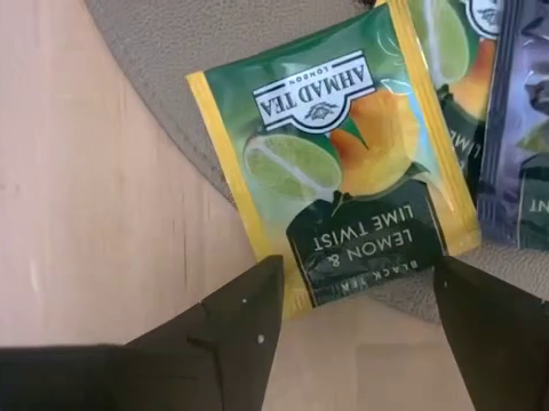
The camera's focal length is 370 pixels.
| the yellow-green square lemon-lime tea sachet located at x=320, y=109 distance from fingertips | 2in |
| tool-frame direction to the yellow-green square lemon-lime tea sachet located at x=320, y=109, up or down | up |
